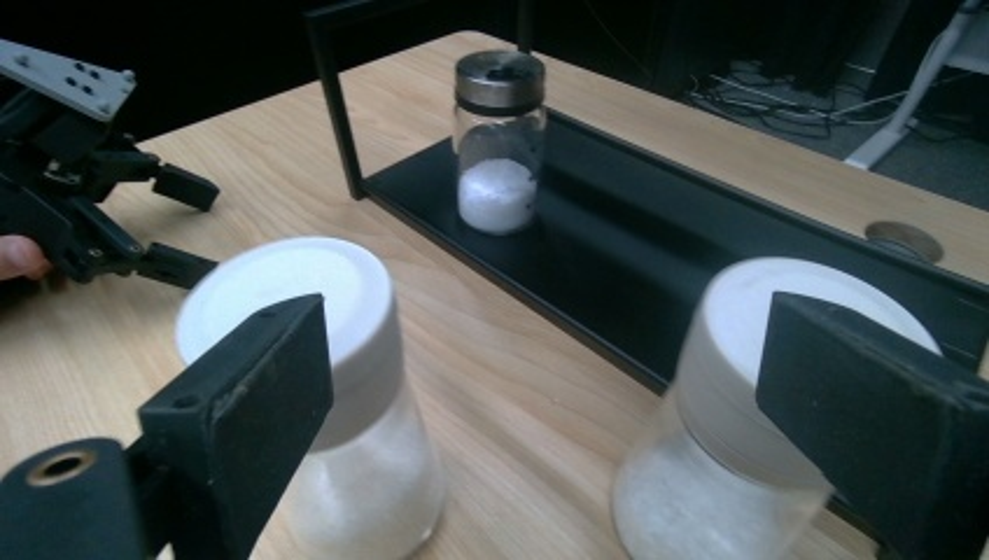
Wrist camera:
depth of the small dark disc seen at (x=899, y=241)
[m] 0.352 meters
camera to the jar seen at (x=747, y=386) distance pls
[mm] 97 millimeters
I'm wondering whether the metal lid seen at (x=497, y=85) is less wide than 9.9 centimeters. Yep
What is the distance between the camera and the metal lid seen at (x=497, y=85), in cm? 26.9 centimeters
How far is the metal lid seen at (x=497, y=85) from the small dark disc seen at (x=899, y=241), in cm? 30.3 centimeters
